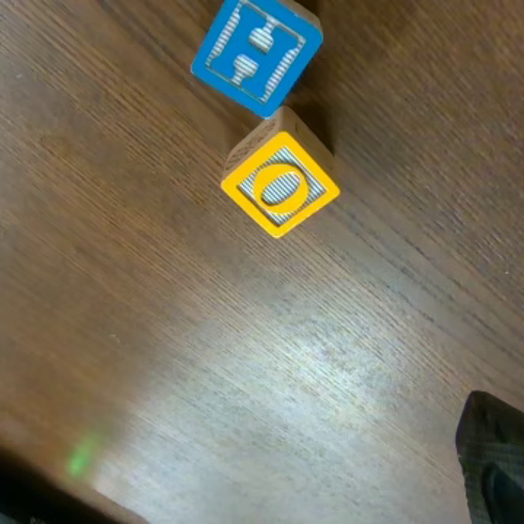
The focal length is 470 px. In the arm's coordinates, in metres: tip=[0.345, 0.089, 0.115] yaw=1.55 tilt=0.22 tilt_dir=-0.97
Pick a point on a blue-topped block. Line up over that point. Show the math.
Blue-topped block: pixel (264, 38)
Where the gripper would land: (239, 216)
Gap right in the picture ≈ 0.005 m
Gap up in the picture ≈ 0.060 m
Picture right, in the arm's axes = (cos(yaw), sin(yaw)) = (cos(1.55), sin(1.55)) = (0.021, 1.000)
Picture up, in the arm's axes = (-sin(yaw), cos(yaw)) = (-1.000, 0.021)
Move = gap right × picture right + gap up × picture up = 0.005 × (0.021, 1.000) + 0.060 × (-1.000, 0.021) = (-0.060, 0.006) m
Target = tip + move = (0.345, 0.089) + (-0.060, 0.006) = (0.285, 0.095) m
Length of the move = √((-0.060)² + 0.006²) = 0.060 m
Already lined up (within 0.02 m)? 0.060 ≥ 0.02, so no
